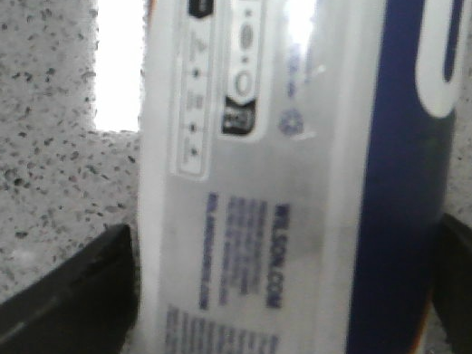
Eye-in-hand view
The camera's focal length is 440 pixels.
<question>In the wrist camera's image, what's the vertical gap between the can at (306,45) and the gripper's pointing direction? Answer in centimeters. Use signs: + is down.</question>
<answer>-6</answer>
